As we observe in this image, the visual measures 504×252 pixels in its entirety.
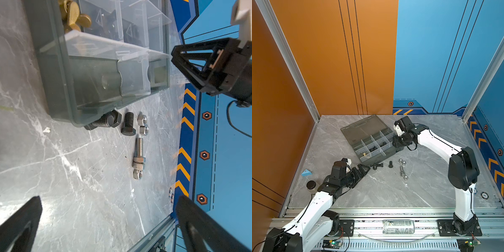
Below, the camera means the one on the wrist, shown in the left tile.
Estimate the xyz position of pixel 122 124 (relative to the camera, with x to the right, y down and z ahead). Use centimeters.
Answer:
(-0.9, -0.3, 27.2)

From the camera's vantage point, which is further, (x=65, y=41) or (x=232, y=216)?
(x=232, y=216)

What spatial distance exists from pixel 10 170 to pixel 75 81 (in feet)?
0.363

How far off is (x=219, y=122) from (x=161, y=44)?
0.650m

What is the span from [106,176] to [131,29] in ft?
0.730

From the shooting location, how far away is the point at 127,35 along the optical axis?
221 millimetres

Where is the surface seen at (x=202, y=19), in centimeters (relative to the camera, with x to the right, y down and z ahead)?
(28.2, -37.3, 55.8)

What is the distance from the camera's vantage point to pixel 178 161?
0.804 m

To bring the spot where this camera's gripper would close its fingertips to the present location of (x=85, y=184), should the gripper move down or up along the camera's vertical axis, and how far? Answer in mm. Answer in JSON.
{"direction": "down", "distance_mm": 28}

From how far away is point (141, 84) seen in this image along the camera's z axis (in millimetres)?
232

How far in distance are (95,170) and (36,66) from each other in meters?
0.151

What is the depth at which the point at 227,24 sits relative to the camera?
1.851 feet

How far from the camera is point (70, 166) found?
0.172 m

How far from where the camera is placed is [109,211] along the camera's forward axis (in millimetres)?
250

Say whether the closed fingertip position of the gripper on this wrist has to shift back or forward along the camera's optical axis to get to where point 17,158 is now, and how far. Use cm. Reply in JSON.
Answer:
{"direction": "forward", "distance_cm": 2.6}

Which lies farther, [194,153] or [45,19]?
[194,153]

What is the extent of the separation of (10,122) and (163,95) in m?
0.446

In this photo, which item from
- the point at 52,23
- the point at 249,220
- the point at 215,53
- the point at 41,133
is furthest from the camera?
the point at 249,220

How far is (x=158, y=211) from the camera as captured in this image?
508mm

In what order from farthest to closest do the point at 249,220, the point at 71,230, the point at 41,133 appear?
the point at 249,220
the point at 71,230
the point at 41,133

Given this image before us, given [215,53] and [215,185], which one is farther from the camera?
[215,185]

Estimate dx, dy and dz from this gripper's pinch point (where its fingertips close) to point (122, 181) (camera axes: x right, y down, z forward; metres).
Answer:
(0.003, 0.053, 0.190)

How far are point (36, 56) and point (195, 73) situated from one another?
236mm

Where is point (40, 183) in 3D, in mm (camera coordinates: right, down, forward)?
(-90, 57, 140)

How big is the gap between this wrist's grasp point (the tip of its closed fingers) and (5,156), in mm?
98

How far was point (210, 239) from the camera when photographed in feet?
0.250

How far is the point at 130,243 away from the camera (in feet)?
1.078
